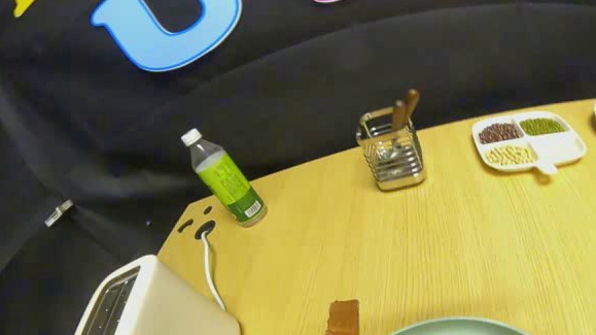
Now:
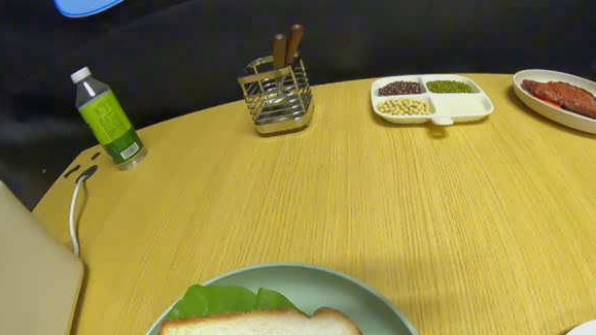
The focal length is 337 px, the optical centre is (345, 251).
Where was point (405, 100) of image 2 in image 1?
[508, 147]
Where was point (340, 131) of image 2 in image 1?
[456, 183]
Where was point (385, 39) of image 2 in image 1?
[468, 80]
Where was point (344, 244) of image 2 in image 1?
[488, 292]
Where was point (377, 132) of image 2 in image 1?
[490, 182]
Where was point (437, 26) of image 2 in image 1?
[511, 61]
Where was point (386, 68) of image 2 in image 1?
[474, 105]
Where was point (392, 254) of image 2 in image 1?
[529, 297]
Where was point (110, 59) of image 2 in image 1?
[204, 114]
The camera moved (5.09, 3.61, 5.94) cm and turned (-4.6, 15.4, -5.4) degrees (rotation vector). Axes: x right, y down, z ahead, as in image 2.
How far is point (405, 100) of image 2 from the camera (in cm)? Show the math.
Match in image 1: (508, 147)
Lens distortion: too large to triangulate
Depth by eye ≈ 39.3 cm
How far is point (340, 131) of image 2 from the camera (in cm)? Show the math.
Match in image 1: (456, 183)
Lens distortion: too large to triangulate
Depth by eye ≈ 40.3 cm
